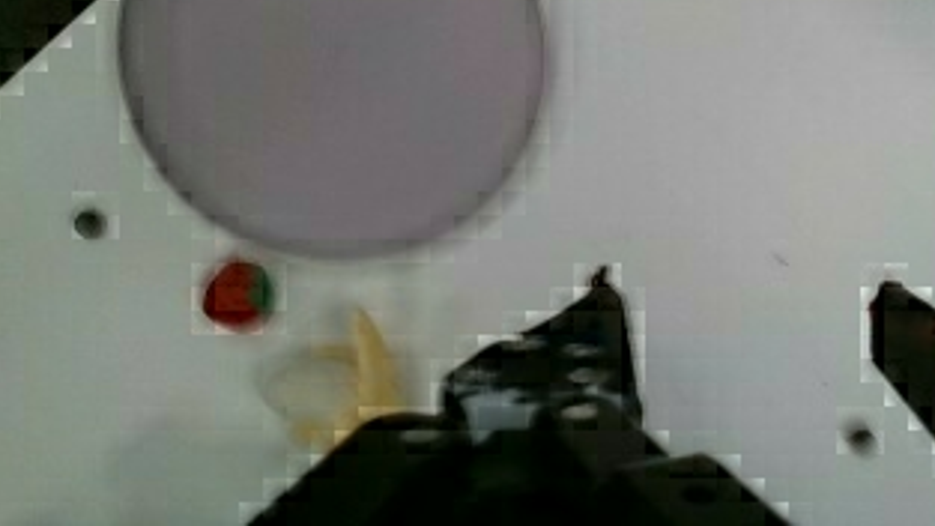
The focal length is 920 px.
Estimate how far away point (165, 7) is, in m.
0.509
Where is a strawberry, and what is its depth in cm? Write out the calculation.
Location: (240, 297)
Endpoints: (201, 294), (273, 294)
Size in the image = 273 - 201 = 72 px
Real size ≈ 4.0 cm
Depth = focal length * real size / size in the image = 920 * 4.0 / 72 = 51.1 cm
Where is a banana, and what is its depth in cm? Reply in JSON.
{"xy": [377, 375], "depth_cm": 51.1}
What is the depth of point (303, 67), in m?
0.510
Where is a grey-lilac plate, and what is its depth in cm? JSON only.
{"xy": [333, 49], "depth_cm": 51.0}
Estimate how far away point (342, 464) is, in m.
0.099
